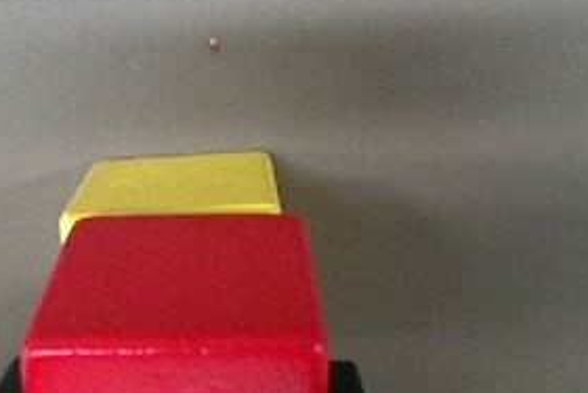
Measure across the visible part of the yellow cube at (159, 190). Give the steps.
Physical size ≈ 5.2 cm
Endpoints: (67, 203), (275, 175)
Apparent size = √((275 − 67)² + (203 − 175)²) = 210 px
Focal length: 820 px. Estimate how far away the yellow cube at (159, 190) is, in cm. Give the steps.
Depth = focal length × physical size ÷ apparent size = 820 × 5.2 ÷ 210 = 20.3 cm
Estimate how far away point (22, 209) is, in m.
0.228
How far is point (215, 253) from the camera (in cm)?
16.0
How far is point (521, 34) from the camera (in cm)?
21.8
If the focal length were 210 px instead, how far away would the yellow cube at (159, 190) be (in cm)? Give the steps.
Depth = focal length × physical size ÷ apparent size = 210 × 5.2 ÷ 210 = 5.2 cm
